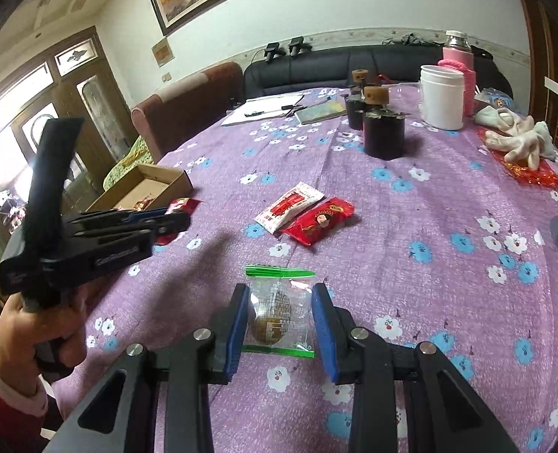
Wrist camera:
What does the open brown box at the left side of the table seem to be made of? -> Cardboard
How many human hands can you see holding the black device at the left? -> One hand
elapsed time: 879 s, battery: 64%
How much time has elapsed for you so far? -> 879 s
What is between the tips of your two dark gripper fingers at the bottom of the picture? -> It is a small clear plastic packet with green edges and something brown inside.
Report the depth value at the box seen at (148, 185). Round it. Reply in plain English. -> Relative to the camera, the box seen at (148, 185) sits at a depth of 41 cm.
